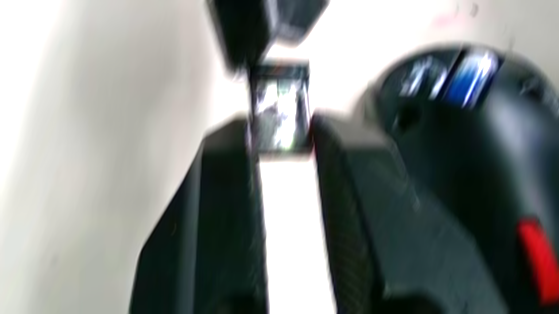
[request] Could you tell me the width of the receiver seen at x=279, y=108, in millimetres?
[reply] 11 mm.
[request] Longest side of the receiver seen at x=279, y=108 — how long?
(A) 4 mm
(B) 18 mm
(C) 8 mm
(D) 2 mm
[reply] B
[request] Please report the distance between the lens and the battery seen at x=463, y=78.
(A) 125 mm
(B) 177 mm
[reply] B
